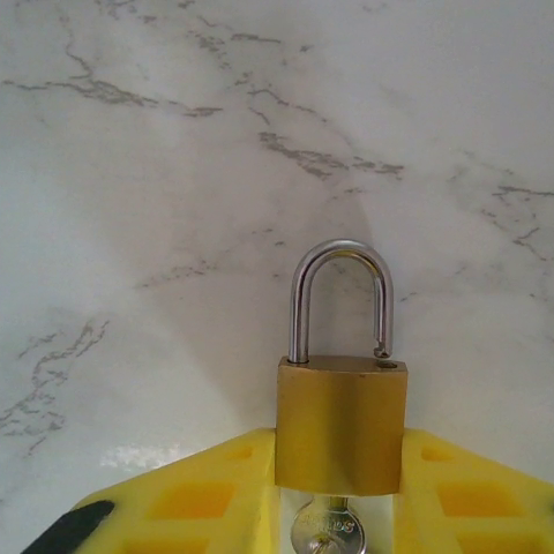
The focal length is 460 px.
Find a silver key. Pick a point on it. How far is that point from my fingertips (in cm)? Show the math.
Where the fingertips would meet: at (336, 456), depth ≈ 9.3 cm
Silver key: at (327, 532), depth ≈ 9.1 cm
Forward = object depth - fingertip depth = 9.1 - 9.3 = -0.2 cm
Right of the fingertips ≈ -0.2 cm
Down from the fingertips ≈ 1.5 cm
Distance = √(forward² + right² + down²) = √((-0.2)² + (-0.2)² + 1.5²) = 1.5 cm
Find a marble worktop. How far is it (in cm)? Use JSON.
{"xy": [518, 139], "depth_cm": 8.8}
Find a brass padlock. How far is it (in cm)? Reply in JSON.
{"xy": [339, 421], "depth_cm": 8.3}
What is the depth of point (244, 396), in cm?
9.7
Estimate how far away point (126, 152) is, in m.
0.095
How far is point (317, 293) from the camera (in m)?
0.094
